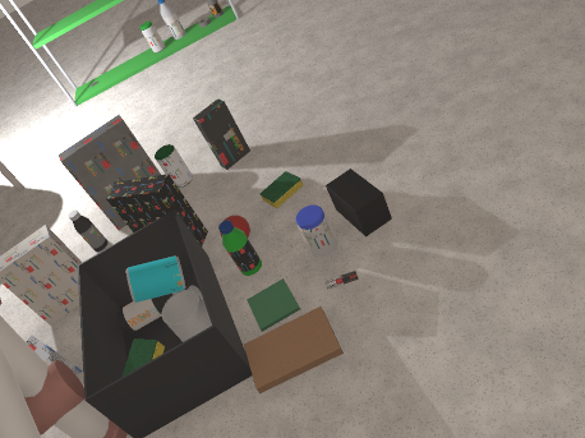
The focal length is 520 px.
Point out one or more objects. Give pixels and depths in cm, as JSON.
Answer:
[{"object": "tile", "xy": [272, 304], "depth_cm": 110.1}, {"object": "box", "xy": [221, 133], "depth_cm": 147.0}, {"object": "can", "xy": [155, 279], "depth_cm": 103.8}]

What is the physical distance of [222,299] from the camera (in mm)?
1141

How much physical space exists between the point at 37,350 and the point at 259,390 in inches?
23.94

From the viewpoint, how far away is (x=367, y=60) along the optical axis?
1667 millimetres

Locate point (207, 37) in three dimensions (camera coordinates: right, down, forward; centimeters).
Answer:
(-38.4, -81.7, 232.9)

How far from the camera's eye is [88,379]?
0.93 meters

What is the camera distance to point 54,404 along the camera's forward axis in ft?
2.88

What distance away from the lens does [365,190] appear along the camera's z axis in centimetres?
113.0

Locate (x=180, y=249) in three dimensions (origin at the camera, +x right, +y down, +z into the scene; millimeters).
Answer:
(-271, 74, 1249)

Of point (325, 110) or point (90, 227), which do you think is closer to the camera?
point (90, 227)

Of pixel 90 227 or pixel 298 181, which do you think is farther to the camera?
pixel 90 227

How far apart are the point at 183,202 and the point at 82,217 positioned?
1.158 ft

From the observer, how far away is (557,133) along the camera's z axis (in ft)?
3.82

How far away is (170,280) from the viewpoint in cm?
104.6

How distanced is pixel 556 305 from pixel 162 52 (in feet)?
6.57

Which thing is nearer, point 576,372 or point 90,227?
point 576,372

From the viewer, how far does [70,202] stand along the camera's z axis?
5.729 ft

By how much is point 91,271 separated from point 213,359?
42.9 cm
